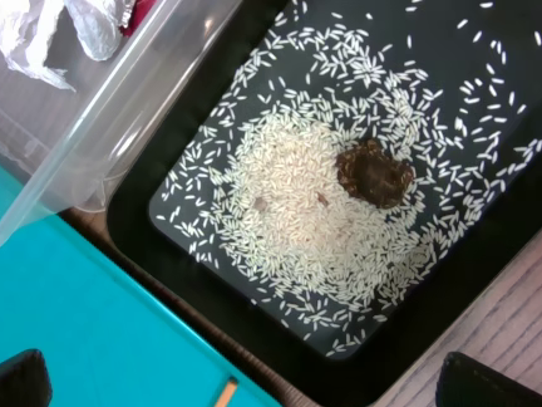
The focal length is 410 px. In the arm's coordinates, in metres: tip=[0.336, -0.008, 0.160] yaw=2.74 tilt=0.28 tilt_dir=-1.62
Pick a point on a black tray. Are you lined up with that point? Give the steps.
Black tray: pixel (343, 383)
Where the gripper would land: (268, 236)
Gap right in the image ≈ 0.049 m
Gap up in the image ≈ -0.092 m
Image right, in the arm's axes = (cos(yaw), sin(yaw)) = (cos(2.74), sin(2.74)) = (-0.920, 0.391)
Image up, in the arm's axes = (-sin(yaw), cos(yaw)) = (-0.391, -0.920)
Move = gap right * image right + gap up * image up = 0.049 * (-0.920, 0.391) + (-0.092) * (-0.391, -0.920) = (-0.009, 0.104) m
New position = tip + move = (0.336, -0.008) + (-0.009, 0.104) = (0.327, 0.096) m
Distance to move = sqrt((-0.009)^2 + 0.104^2) = 0.104 m
Lined up (within 0.02 m)? 0.104 >= 0.02, so no
